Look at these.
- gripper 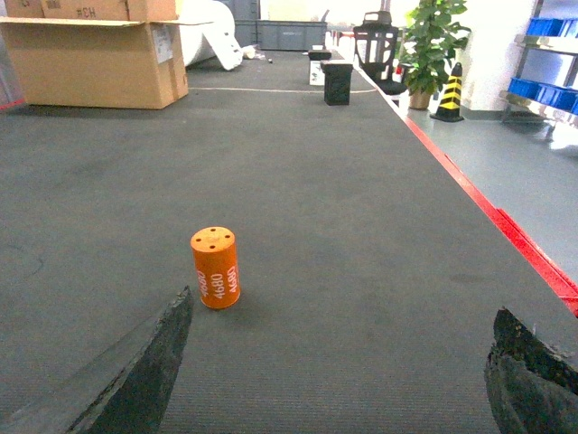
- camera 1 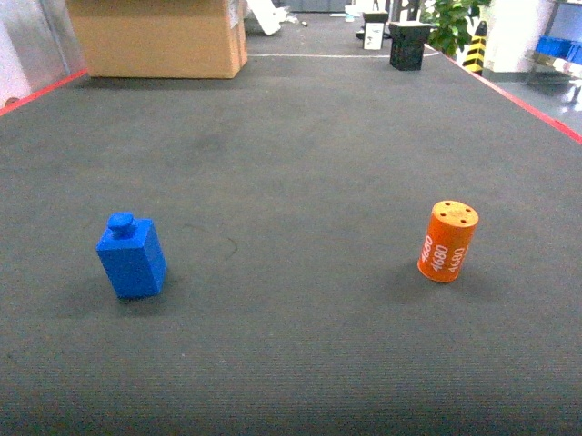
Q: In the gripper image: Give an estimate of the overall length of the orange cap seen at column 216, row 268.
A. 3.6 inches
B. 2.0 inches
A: A
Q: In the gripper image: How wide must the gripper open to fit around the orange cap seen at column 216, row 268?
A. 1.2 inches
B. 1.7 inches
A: B
